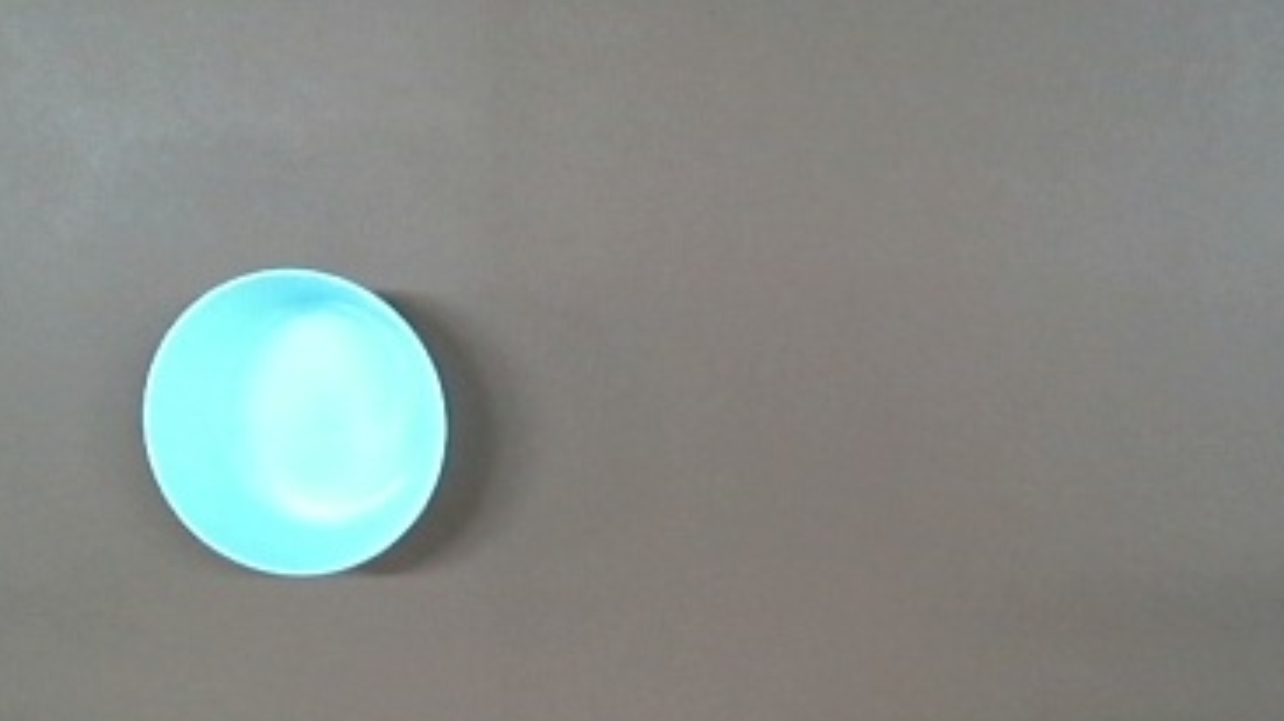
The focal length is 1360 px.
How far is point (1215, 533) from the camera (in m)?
0.54
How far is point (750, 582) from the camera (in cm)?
56.1
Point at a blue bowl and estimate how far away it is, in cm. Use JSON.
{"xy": [295, 400], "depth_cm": 56.2}
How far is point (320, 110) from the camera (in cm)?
54.9
